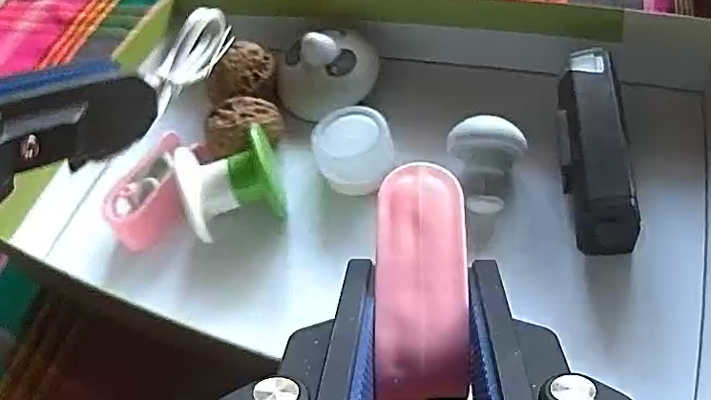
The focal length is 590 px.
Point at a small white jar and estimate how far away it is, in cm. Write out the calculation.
Location: (355, 145)
Edge pixels: (340, 110), (368, 194)
Apparent size = sqrt((368 - 340)^2 + (194 - 110)^2) = 89 px
Actual size: about 3.1 cm
Distance = focal length * actual size / apparent size = 590 * 3.1 / 89 = 20.6 cm
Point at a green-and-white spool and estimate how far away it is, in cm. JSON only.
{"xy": [239, 183], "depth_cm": 18.5}
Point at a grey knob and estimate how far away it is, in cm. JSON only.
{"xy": [484, 150], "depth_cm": 18.5}
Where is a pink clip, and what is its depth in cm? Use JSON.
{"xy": [138, 198], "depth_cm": 20.0}
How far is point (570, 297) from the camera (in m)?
0.165
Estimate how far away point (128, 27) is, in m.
0.311
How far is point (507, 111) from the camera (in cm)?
21.8
